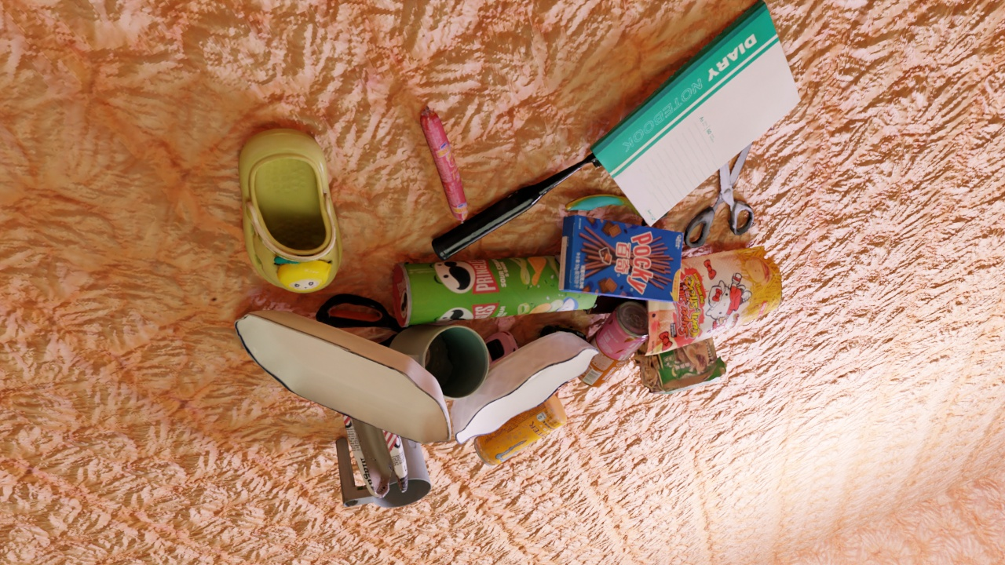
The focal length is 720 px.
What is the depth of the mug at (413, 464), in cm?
102.7
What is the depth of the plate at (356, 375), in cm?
77.9
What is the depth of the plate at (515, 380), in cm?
89.2
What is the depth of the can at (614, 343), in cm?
99.2
